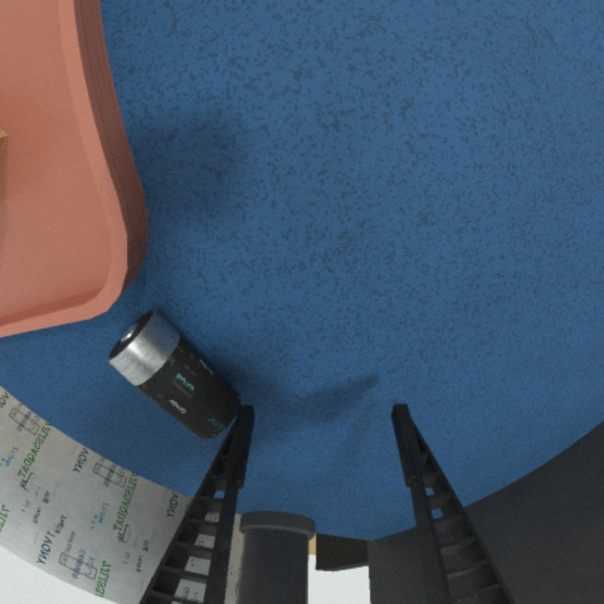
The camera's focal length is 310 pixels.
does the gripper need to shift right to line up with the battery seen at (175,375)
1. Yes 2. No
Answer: 2. No
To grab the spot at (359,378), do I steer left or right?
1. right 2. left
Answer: 1. right
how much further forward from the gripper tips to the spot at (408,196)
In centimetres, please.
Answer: 2.0 cm
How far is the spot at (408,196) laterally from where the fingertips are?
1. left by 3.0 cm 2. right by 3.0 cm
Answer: 2. right by 3.0 cm
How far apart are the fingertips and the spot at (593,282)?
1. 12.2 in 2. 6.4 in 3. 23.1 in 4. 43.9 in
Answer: 2. 6.4 in
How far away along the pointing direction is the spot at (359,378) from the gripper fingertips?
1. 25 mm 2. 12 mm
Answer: 1. 25 mm
